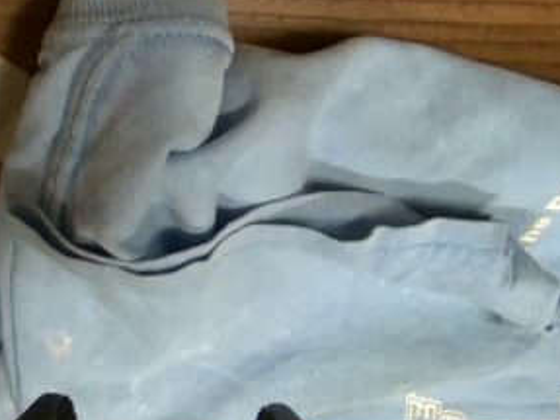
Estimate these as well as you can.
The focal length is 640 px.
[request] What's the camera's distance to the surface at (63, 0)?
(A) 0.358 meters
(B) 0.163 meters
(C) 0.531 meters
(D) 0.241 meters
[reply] B
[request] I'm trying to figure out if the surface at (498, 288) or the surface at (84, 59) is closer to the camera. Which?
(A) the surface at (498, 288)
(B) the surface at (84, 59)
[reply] B
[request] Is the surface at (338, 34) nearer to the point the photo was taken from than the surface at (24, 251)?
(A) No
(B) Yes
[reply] A
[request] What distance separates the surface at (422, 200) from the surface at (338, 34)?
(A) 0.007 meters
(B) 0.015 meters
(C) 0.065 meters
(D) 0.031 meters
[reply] C
